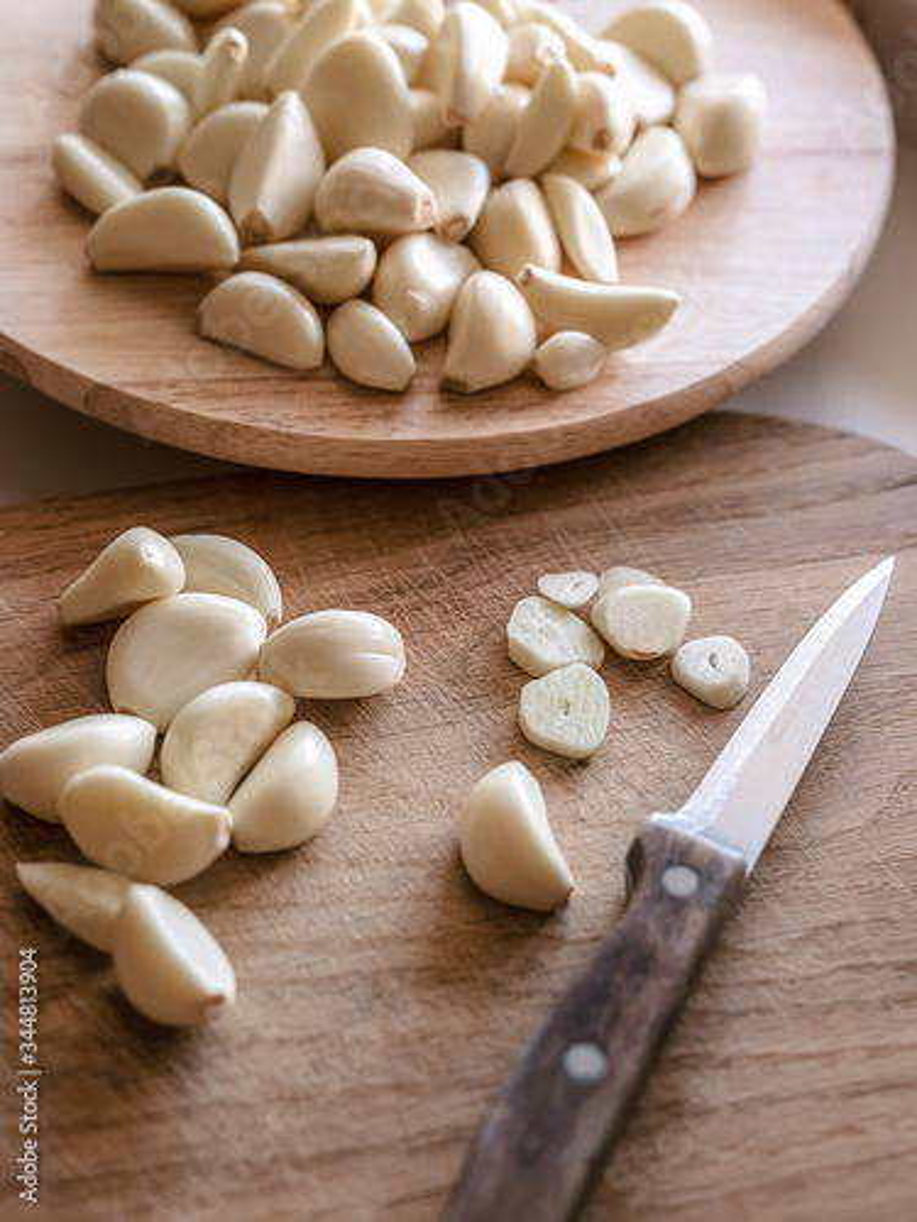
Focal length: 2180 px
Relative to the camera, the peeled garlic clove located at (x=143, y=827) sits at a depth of 37.6 centimetres.
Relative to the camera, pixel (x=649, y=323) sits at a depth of 46.4 centimetres.
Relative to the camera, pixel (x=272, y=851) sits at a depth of 38.8 centimetres.
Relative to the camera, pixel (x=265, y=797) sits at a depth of 38.5 centimetres.
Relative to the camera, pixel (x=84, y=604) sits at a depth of 41.8 centimetres.
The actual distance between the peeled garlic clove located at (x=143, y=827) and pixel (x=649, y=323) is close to 16.3 centimetres.
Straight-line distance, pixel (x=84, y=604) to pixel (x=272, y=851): 6.6 centimetres.
